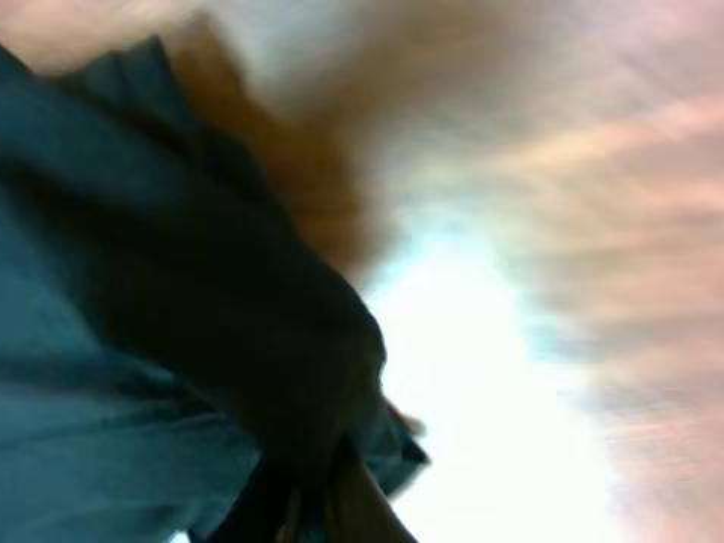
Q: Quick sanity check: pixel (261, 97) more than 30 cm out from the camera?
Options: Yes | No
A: No
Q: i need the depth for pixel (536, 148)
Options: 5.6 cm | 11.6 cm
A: 11.6 cm
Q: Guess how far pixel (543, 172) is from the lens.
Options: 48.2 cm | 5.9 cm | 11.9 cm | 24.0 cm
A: 11.9 cm
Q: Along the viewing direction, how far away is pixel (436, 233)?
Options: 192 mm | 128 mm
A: 128 mm
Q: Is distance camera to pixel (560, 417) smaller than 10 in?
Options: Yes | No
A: Yes
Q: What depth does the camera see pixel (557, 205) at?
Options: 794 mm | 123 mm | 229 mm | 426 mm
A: 123 mm
